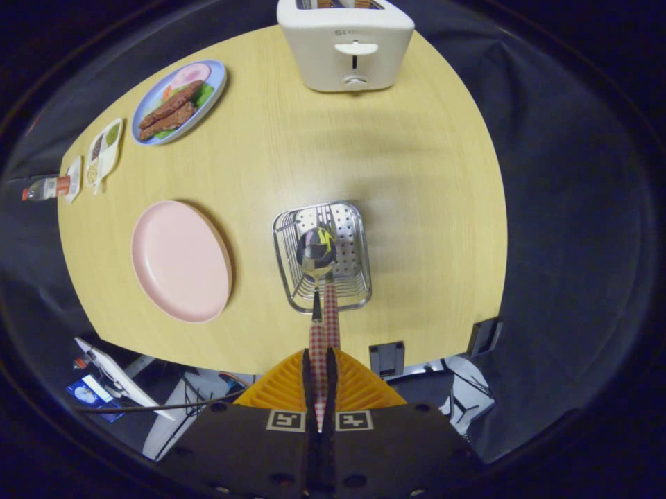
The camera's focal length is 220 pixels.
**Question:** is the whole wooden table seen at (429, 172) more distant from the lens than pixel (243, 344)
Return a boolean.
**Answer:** False

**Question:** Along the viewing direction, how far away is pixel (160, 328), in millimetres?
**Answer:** Estimated at 333 millimetres.

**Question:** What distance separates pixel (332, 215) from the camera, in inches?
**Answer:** The depth is 11 inches.

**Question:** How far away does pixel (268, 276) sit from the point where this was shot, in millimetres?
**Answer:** About 295 millimetres.

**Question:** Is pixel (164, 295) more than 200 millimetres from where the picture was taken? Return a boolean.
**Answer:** True

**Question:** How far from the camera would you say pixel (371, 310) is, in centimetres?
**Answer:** I'd say 30 centimetres.

